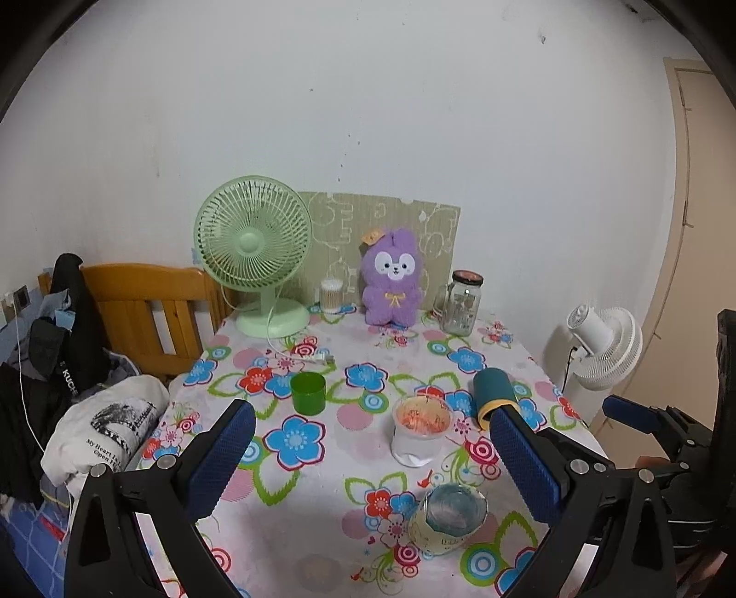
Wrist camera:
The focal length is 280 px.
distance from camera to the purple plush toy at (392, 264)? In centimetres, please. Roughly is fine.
about 62 centimetres

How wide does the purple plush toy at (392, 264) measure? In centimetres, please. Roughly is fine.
about 13 centimetres

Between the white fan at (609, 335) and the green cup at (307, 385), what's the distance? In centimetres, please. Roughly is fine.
about 86 centimetres

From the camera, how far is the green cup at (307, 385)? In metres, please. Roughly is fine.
about 0.42 metres

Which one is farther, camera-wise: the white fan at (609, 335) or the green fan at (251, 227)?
the white fan

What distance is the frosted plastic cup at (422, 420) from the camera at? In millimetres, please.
about 364 millimetres

